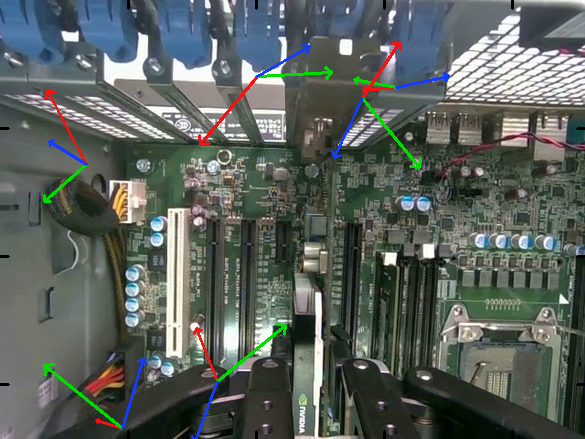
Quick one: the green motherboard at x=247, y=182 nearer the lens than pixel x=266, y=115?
Nope.
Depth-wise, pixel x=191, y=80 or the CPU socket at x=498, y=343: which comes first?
pixel x=191, y=80
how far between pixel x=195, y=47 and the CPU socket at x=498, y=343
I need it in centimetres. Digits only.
23.2
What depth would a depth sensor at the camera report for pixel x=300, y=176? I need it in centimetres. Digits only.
21.5
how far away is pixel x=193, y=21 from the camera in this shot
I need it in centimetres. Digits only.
9.1
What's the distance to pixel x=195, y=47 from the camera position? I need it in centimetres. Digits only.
9.4
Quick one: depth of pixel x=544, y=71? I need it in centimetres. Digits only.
13.4
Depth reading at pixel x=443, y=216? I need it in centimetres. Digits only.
21.7
